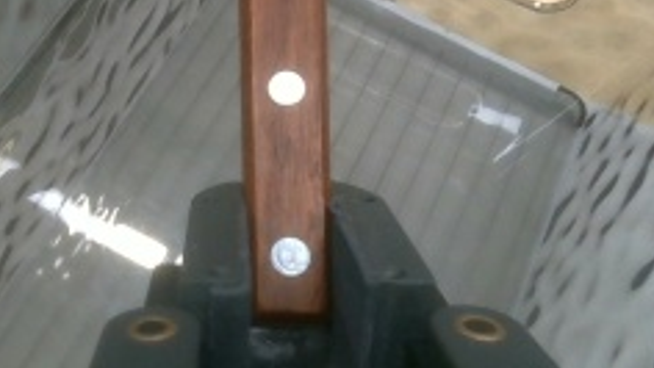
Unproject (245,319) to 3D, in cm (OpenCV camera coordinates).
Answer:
(-1.0, 1.7, 7.5)

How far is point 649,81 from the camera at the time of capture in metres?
0.210

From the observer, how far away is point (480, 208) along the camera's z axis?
0.729 ft

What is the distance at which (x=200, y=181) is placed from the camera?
203 mm

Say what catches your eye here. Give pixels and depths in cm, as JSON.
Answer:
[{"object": "wooden handle", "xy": [281, 67], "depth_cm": 9.3}]

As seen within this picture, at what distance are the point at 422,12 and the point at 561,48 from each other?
5.0 cm

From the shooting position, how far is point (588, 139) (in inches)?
9.08

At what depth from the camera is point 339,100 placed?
0.737ft

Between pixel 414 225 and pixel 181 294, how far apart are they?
14.7cm

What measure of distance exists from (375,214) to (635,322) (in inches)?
3.57

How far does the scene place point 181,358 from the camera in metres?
0.063

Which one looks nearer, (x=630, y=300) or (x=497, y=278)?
(x=630, y=300)

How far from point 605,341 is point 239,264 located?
114mm

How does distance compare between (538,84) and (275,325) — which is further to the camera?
(538,84)

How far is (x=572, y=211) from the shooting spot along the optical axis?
212 millimetres

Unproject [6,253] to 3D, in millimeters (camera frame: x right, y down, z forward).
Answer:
(-102, 22, 179)

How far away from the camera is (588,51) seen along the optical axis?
0.744 feet

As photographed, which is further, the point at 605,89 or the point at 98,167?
the point at 605,89
